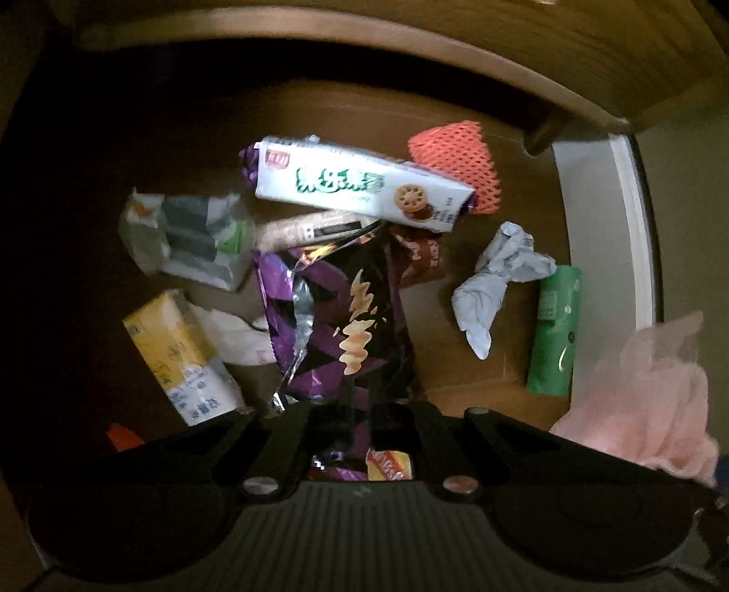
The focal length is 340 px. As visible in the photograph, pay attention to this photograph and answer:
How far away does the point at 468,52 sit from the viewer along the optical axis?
0.183 meters

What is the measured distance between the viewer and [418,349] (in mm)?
312

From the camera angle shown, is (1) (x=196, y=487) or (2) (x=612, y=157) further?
(2) (x=612, y=157)

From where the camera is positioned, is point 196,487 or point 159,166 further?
point 159,166

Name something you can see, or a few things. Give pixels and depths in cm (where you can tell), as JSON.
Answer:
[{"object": "white cookie pack", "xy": [360, 187], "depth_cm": 21.9}, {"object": "white tissue", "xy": [237, 337], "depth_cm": 26.6}, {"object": "yellow carton", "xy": [178, 355], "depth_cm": 21.8}, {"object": "green tube", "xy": [554, 328], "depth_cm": 31.1}, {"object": "clear plastic wrapper", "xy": [192, 237]}, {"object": "purple chip bag", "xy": [337, 319]}]

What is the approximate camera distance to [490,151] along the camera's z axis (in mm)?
330

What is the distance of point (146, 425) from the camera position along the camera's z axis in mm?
247

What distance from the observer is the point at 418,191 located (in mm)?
223

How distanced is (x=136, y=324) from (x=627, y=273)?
1.497ft

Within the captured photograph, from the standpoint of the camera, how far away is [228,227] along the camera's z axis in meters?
0.242

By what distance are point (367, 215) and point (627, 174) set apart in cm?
29.5

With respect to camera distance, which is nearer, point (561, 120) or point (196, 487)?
point (196, 487)

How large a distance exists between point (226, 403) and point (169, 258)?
122 mm

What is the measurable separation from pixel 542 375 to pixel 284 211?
0.299 metres

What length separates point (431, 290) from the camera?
314 mm

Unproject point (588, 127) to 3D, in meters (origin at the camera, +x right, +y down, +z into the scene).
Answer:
(0.272, -0.209, 0.301)

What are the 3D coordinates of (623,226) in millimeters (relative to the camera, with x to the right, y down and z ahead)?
(281, -81, 280)

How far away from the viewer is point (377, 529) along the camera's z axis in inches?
1.91
